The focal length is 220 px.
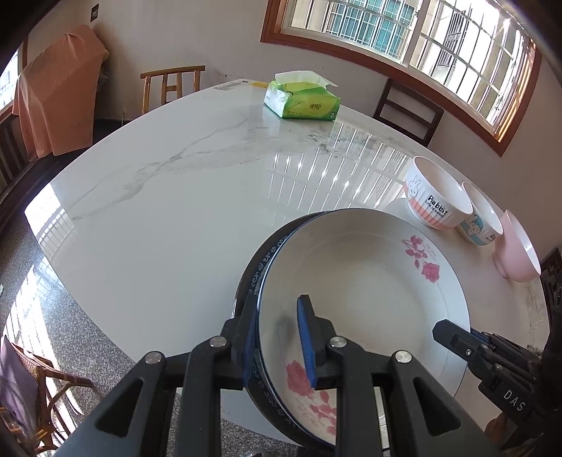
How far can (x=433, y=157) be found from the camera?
469mm

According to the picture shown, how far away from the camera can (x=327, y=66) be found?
0.803 meters

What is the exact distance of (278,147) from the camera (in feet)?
0.969

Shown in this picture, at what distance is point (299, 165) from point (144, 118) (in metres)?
0.335

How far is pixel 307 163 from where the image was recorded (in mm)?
281

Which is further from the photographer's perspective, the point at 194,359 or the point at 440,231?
the point at 440,231

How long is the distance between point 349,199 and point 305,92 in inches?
10.10

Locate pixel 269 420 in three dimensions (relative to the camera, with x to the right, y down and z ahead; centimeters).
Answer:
(-0.4, 9.4, 8.6)

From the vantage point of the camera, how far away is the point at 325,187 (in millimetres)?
254

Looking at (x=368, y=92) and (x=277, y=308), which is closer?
(x=277, y=308)

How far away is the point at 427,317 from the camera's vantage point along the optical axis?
0.147 metres

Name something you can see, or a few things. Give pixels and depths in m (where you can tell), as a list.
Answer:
- Dog bowl (481, 218)
- pink bowl (516, 246)
- green tissue pack (302, 100): 0.341 m
- white marble table (176, 197): 0.206 m
- dark blue patterned plate (254, 272): 0.136 m
- Rabbit bowl (436, 197): 0.203 m

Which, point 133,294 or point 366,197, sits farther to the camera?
point 366,197

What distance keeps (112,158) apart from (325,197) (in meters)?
0.311

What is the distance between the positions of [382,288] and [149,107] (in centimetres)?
174.9

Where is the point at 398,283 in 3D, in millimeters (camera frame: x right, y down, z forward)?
(106, 35, 164)

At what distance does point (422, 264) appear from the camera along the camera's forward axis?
15.9cm

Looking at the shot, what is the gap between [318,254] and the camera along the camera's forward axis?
15.5 centimetres
